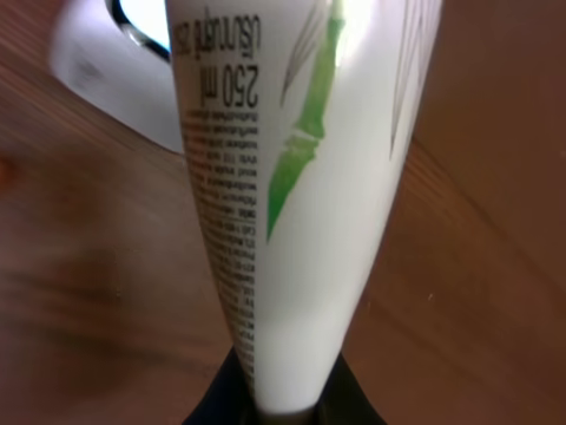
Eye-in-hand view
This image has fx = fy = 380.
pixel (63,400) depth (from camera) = 221 mm
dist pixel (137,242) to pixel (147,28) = 126 mm
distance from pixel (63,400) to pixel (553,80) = 396 mm
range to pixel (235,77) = 53 mm
